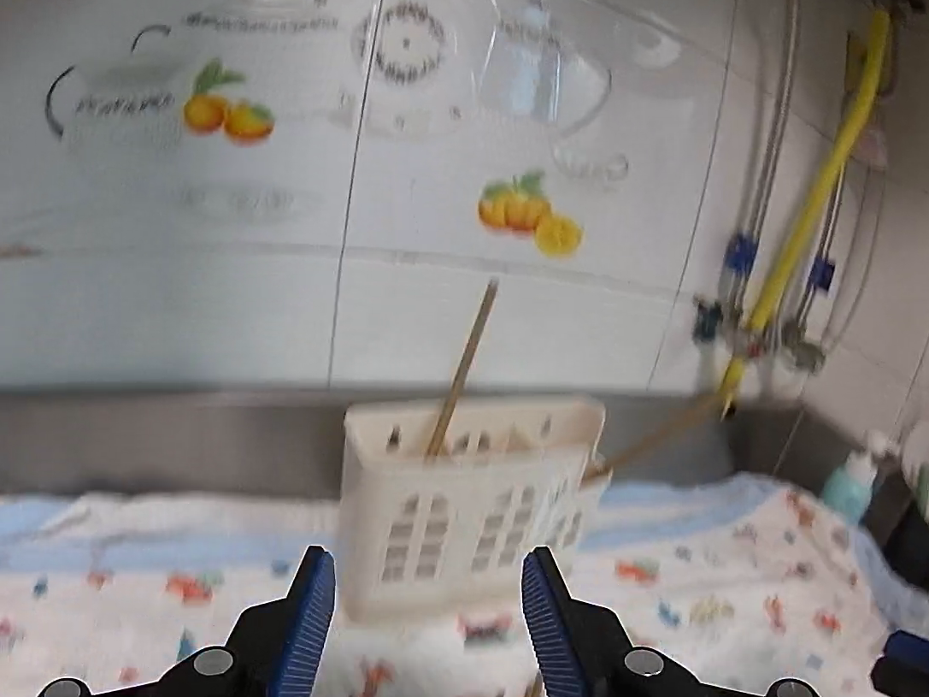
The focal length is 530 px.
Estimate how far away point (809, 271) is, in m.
0.476
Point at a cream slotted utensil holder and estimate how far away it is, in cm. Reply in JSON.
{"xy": [473, 508], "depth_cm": 32.0}
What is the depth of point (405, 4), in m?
0.284
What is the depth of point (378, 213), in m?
0.364
